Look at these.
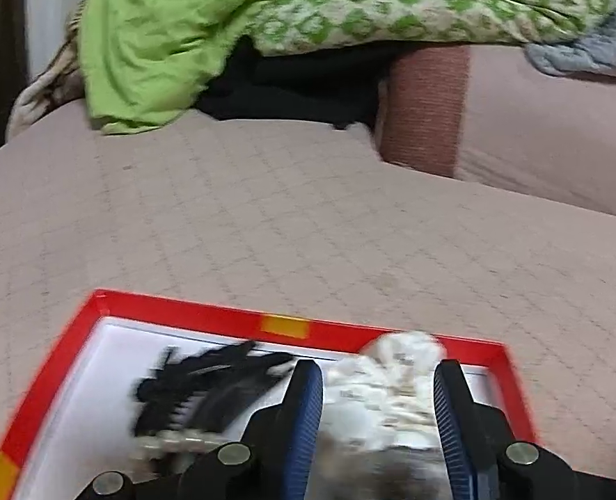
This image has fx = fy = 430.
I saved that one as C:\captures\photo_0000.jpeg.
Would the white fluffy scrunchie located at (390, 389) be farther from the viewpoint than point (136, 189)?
no
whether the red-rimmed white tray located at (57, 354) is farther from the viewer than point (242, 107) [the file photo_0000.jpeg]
no
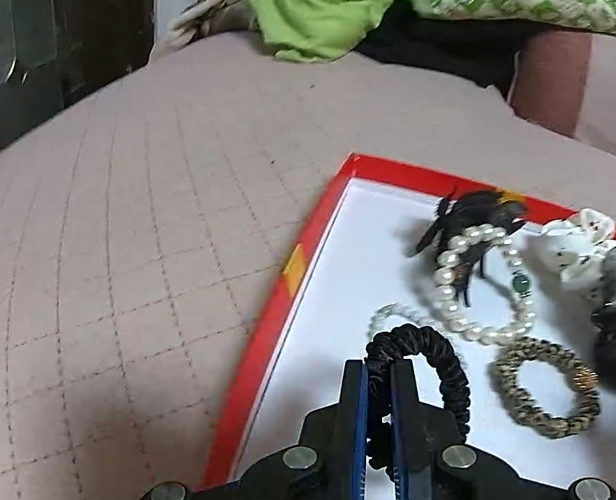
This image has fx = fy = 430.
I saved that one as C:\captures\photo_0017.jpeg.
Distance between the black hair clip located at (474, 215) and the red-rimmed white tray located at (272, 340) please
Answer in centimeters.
13.9 cm
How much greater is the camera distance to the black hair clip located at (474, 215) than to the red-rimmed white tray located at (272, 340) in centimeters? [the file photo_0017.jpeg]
4.5 cm
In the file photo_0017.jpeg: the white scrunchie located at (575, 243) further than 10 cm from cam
yes
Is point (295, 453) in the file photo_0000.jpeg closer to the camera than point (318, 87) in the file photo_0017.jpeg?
yes
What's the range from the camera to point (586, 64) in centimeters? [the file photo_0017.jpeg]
50.5 cm
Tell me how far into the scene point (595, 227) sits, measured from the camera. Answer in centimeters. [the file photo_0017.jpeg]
26.9 cm
